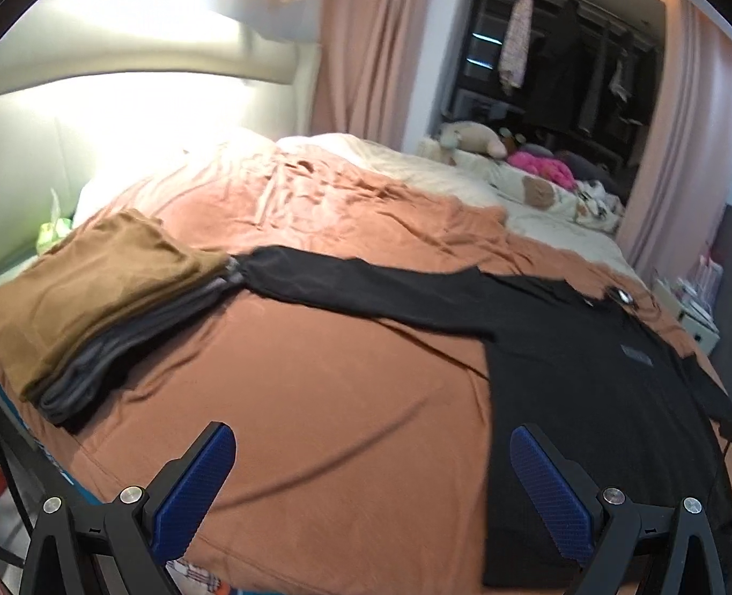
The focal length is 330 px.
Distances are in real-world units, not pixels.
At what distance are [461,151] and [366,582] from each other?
1780 mm

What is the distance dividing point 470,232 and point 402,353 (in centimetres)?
54.4

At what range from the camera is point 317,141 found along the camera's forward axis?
1180 mm

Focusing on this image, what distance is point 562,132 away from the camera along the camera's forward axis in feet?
5.324

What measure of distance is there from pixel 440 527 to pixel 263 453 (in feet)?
0.530

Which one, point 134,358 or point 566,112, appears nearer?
point 134,358

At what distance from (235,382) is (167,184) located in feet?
1.580

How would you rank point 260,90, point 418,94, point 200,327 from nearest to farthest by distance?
point 200,327, point 260,90, point 418,94

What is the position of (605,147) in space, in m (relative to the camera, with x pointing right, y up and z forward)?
(1.855, 1.236, 1.881)

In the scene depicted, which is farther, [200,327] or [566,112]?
[566,112]

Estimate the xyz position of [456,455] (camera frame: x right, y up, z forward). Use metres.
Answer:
(0.087, -0.151, 0.282)

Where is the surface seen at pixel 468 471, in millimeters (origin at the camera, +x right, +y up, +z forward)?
(96, -161, 265)

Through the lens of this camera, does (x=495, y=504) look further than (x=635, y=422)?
No

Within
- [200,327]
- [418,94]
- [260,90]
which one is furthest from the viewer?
[418,94]

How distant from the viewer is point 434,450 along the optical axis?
0.285 m

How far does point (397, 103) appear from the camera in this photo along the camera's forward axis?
150.0 centimetres

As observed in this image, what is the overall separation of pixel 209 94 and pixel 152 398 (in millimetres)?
1078

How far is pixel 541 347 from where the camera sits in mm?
465

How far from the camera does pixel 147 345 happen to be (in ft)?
1.006

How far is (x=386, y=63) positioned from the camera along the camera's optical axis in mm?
1366

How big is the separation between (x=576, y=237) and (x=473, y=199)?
598 millimetres

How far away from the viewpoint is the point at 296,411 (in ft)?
0.981

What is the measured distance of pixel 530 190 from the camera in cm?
155.1
